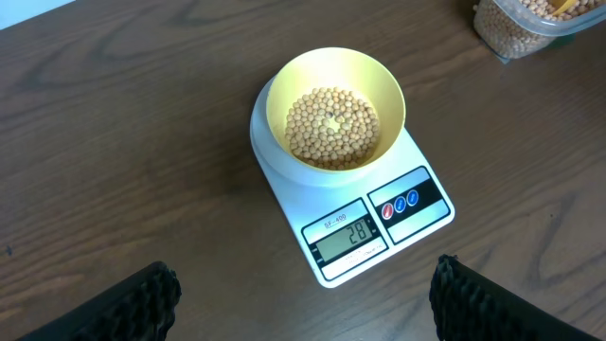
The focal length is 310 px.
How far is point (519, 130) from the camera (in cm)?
34.6
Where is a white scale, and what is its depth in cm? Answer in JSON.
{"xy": [358, 217], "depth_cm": 29.6}
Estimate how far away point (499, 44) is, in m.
0.359
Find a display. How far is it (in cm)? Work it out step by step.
Pixel: (342, 241)
Edge pixels: (320, 252), (368, 227)
Size in pixels = sqrt((368 - 320)**2 + (252 - 227)**2) = 54 px
Real size ~ 5.1 cm
Depth = focal length * real size / size in pixels = 310 * 5.1 / 54 = 29.3 cm
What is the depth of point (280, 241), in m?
0.309
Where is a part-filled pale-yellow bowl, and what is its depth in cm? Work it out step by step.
Pixel: (331, 66)
Edge pixels: (267, 109), (404, 109)
Size in pixels = 404 - 267 = 137 px
Real size ~ 11.9 cm
Depth = focal length * real size / size in pixels = 310 * 11.9 / 137 = 26.9 cm
